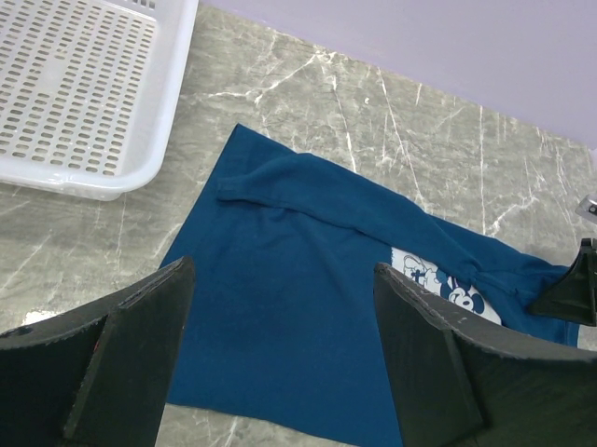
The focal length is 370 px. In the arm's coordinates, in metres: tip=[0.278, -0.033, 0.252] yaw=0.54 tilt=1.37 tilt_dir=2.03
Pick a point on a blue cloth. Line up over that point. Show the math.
Blue cloth: at (284, 233)
Spot straight below the gripper: (194, 349)
Offset right in the picture ≈ 0.084 m
Offset up in the picture ≈ 0.136 m
Picture right, in the arm's axes = (cos(yaw), sin(yaw)) = (cos(0.54), sin(0.54)) = (0.858, 0.514)
Picture up, in the arm's axes = (-sin(yaw), cos(yaw)) = (-0.514, 0.858)
Move = offset right × picture right + offset up × picture up = 0.084 × (0.858, 0.514) + 0.136 × (-0.514, 0.858) = (0.002, 0.160) m
Goal = tip + move = (0.278, -0.033) + (0.002, 0.160) = (0.280, 0.127) m
Length of the move = √(0.002² + 0.160²) = 0.160 m
Lined up before the move (within 0.02 m)? 0.160 ≥ 0.02, so no
